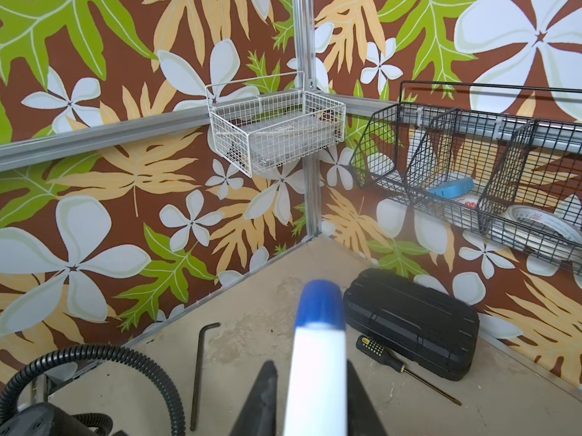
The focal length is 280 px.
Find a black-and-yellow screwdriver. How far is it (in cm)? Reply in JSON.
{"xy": [370, 346], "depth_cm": 53.6}
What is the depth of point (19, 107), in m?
0.413
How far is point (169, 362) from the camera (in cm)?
56.4
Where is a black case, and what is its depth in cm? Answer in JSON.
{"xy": [422, 323], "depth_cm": 52.1}
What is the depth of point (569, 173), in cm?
39.7
